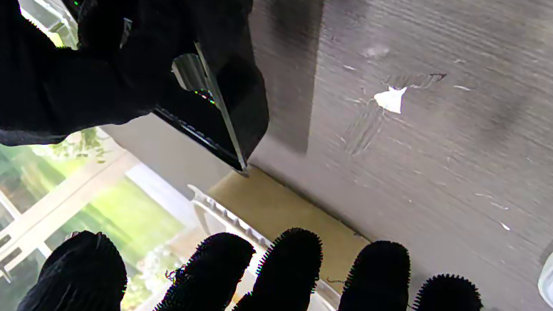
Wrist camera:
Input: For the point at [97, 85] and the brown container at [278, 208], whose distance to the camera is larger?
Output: the brown container at [278, 208]
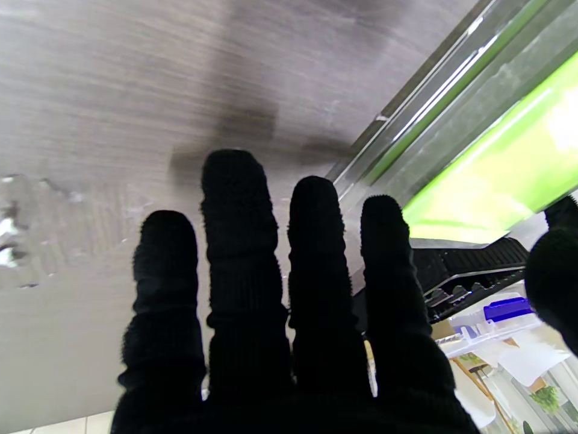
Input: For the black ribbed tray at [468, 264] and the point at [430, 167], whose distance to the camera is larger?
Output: the black ribbed tray at [468, 264]
